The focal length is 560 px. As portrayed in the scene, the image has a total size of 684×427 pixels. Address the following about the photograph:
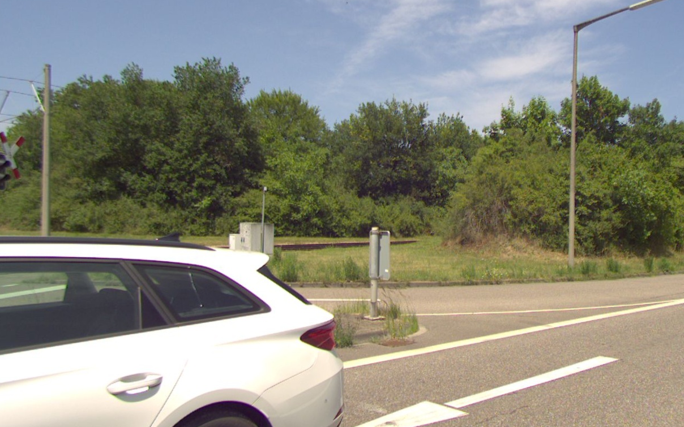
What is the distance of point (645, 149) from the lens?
3040 cm

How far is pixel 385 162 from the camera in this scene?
54.8m

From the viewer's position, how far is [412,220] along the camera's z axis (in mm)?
49653

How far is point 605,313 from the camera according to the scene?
405 inches

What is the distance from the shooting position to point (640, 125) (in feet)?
99.7

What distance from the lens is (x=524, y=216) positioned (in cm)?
2645

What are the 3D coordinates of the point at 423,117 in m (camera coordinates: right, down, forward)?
(8.07, -9.13, 55.26)

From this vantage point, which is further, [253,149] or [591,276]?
[253,149]

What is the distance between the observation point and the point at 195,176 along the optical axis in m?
41.7

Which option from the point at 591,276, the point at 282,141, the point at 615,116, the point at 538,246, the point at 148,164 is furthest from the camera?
the point at 282,141

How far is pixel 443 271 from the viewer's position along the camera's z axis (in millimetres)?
17827

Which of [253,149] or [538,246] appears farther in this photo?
[253,149]

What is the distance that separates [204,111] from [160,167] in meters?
5.10

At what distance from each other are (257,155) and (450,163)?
20683mm

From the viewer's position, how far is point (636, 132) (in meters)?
30.8

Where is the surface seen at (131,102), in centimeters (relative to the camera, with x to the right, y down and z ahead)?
(-1648, -845, 4580)

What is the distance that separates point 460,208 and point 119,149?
2833 centimetres

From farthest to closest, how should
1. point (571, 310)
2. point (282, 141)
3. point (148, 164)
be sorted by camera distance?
point (282, 141) → point (148, 164) → point (571, 310)

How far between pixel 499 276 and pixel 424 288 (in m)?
3.10

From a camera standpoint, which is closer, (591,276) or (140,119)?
(591,276)

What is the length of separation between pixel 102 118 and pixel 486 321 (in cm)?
4288

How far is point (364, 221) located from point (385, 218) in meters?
2.54

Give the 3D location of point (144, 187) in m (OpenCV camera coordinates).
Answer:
(-14.30, -1.81, 41.99)
